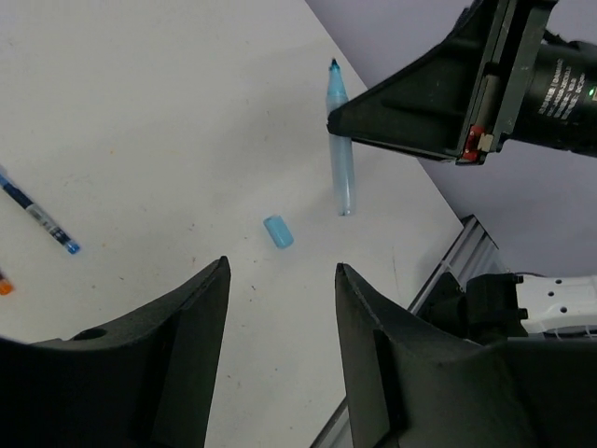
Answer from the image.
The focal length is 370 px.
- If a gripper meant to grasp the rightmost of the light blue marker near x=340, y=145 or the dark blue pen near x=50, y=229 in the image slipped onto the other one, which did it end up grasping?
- The dark blue pen.
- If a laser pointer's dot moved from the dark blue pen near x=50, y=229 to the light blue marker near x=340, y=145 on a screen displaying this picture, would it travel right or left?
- Right.
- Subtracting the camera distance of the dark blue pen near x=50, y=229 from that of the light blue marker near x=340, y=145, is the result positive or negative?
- Negative.
